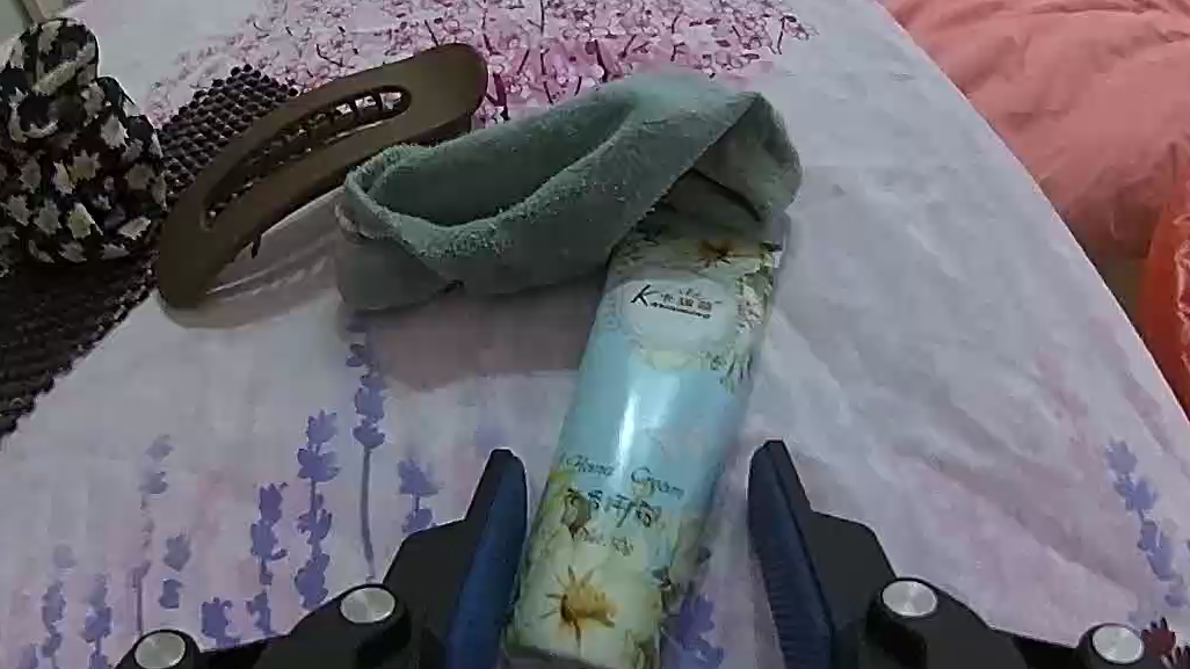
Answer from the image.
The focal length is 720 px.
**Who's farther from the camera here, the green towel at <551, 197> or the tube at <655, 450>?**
the green towel

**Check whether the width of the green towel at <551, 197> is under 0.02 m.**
no

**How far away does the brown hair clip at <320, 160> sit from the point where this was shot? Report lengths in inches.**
around 6.3 in

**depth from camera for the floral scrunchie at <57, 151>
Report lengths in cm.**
around 14.2 cm

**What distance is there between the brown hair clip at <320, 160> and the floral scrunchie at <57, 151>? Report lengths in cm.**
around 8.2 cm

